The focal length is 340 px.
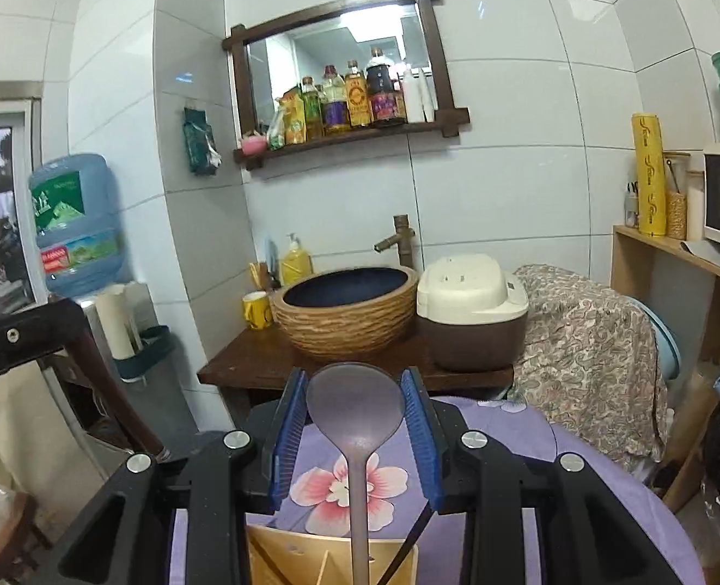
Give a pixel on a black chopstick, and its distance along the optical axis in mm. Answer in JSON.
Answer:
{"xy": [389, 574], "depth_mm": 181}

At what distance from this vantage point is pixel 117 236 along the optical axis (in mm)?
800

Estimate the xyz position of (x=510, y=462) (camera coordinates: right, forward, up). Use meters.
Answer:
(0.035, 0.065, -0.040)

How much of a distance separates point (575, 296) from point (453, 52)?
31.92 inches

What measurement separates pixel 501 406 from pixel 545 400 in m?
0.188

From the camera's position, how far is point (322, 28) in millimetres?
874

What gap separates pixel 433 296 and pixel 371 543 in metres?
0.479

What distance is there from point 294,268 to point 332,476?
76.2cm

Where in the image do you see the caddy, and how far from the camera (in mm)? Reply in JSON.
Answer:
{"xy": [300, 572], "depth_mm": 223}

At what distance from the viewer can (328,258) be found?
1138 millimetres

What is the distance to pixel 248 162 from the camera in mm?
1046

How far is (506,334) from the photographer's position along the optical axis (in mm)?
593

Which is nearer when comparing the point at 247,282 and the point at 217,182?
the point at 217,182

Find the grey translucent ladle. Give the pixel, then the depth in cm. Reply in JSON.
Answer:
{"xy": [357, 420], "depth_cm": 11.5}

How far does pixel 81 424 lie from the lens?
29.82 inches

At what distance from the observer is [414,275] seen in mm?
872

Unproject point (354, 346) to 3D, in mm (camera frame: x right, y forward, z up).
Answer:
(-13, 747, -122)

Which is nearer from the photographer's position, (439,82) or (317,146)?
(439,82)

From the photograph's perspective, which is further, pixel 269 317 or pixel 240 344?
pixel 269 317

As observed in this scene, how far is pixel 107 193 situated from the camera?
0.730 metres
